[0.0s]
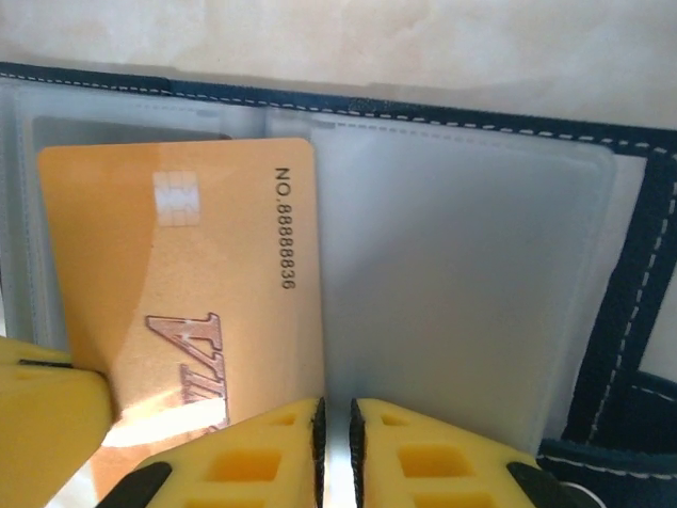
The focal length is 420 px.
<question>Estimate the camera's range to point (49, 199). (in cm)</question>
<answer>8.5</answer>
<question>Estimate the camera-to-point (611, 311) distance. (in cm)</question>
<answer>7.4</answer>
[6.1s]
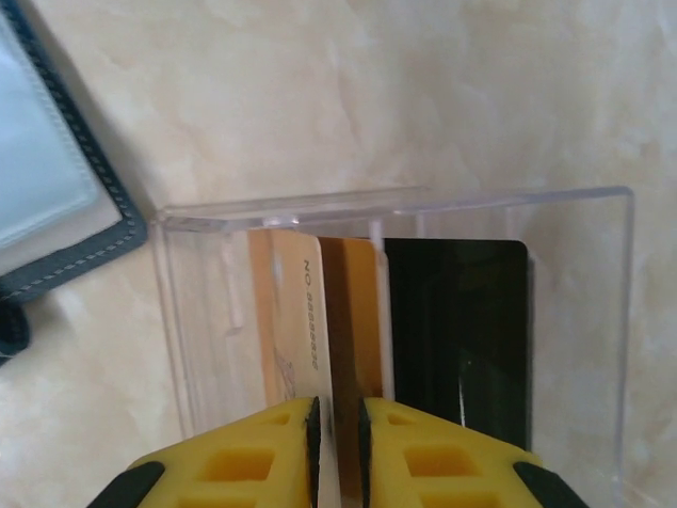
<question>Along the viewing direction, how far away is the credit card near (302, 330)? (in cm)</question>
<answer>10.1</answer>
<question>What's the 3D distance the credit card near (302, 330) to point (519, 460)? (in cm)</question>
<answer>5.4</answer>
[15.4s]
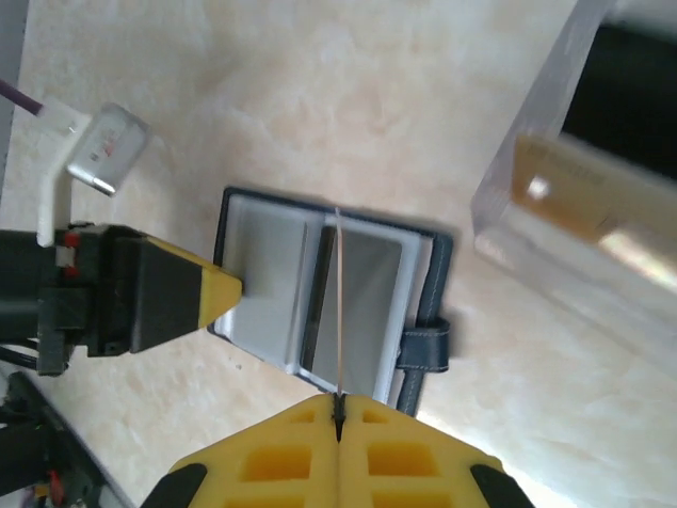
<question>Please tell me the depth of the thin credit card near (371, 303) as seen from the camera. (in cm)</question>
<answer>21.4</answer>
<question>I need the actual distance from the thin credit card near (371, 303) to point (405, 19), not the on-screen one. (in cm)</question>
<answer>14.8</answer>
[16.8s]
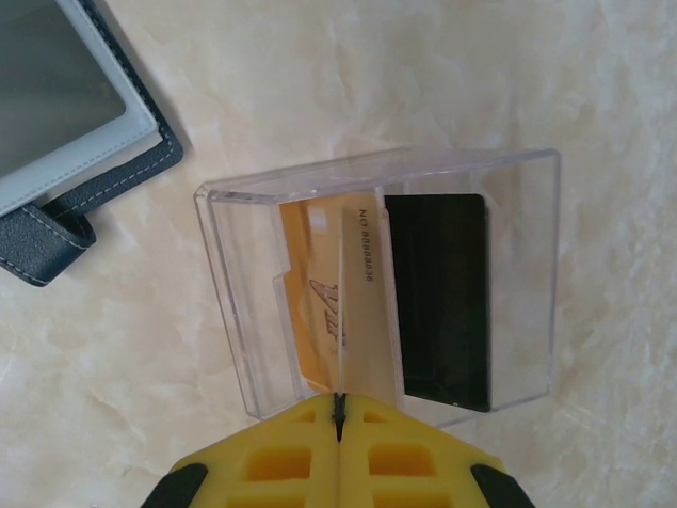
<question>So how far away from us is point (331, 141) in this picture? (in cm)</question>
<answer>17.6</answer>
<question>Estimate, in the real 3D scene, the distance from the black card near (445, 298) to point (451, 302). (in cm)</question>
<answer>0.3</answer>
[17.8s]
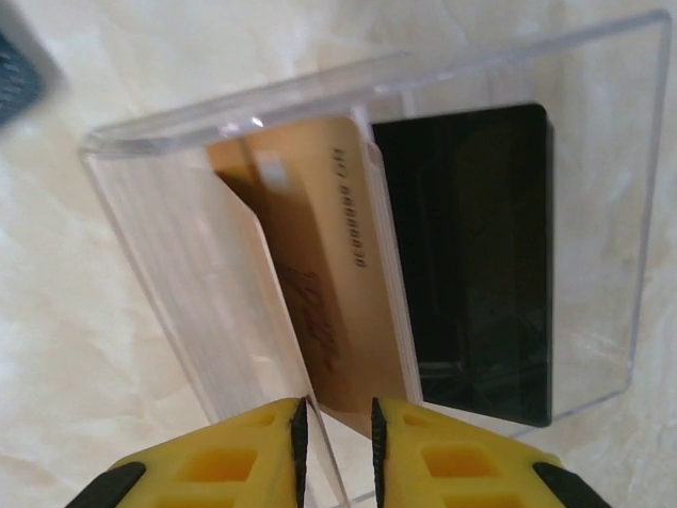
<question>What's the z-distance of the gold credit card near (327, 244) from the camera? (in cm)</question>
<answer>9.1</answer>
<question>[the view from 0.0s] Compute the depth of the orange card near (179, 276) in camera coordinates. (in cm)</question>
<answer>8.7</answer>
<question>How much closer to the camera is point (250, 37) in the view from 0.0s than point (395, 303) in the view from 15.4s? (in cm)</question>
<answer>11.7</answer>
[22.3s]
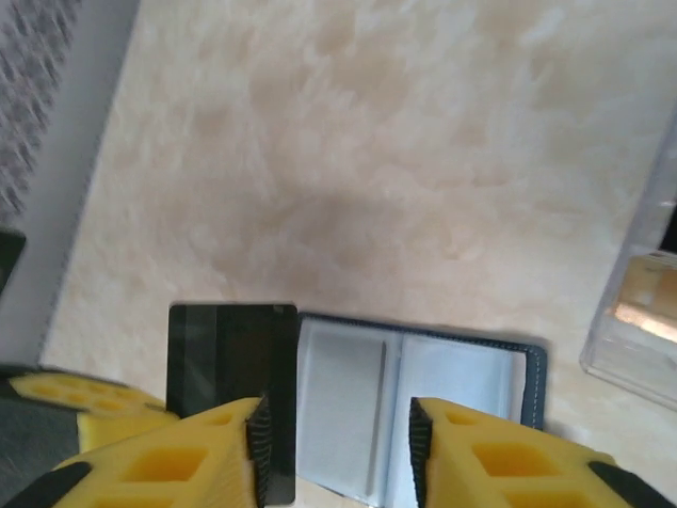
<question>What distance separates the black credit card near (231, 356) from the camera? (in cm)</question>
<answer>17.6</answer>
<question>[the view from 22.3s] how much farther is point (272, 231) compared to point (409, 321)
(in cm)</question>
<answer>8.0</answer>
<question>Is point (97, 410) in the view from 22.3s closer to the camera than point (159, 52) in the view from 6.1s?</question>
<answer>nope</answer>
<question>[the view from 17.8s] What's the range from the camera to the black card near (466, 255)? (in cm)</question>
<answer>9.9</answer>
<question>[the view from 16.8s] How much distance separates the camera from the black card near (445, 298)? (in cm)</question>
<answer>15.5</answer>
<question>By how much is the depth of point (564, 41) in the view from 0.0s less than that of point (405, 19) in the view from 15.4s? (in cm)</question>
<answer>14.8</answer>
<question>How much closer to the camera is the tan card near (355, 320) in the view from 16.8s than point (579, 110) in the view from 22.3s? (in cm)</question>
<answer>6.3</answer>
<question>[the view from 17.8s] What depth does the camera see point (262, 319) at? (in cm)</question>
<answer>13.4</answer>
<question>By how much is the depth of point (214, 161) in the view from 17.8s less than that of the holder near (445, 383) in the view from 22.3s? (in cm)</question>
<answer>10.6</answer>
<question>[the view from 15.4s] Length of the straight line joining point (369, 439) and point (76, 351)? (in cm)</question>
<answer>43.1</answer>
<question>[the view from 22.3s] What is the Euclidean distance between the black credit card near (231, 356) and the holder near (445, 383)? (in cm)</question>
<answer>11.1</answer>
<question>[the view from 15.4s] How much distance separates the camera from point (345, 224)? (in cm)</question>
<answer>22.7</answer>
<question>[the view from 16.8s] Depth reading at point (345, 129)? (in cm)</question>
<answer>17.8</answer>
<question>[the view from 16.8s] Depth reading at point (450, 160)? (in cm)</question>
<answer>20.0</answer>
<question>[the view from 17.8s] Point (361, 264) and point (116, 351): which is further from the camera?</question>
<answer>point (116, 351)</answer>
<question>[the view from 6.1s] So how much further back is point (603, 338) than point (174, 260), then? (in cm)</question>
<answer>7.0</answer>
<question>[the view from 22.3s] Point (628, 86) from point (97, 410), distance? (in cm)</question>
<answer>27.3</answer>
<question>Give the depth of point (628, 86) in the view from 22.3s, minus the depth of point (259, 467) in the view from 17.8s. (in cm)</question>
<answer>14.0</answer>
